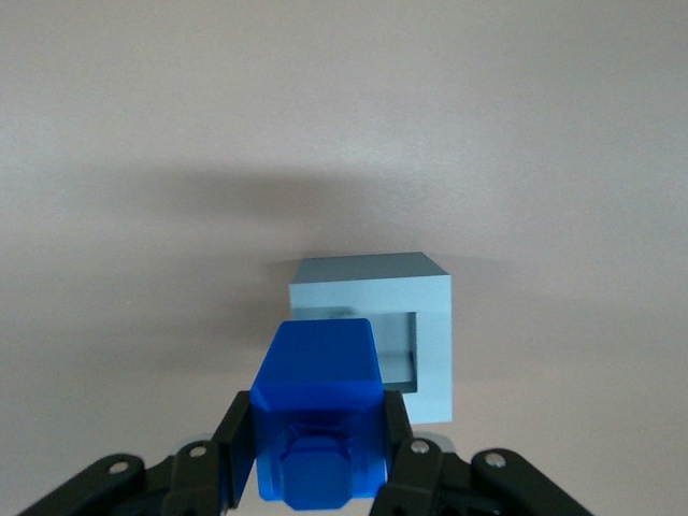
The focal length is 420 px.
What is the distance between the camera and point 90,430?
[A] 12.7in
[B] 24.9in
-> A
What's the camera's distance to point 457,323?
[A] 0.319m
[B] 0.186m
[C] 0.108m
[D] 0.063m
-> A
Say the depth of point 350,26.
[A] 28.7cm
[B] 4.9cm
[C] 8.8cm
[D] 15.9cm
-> A
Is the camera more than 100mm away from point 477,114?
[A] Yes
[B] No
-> A
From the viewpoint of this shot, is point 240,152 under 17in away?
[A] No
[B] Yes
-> B
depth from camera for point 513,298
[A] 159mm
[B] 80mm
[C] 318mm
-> C
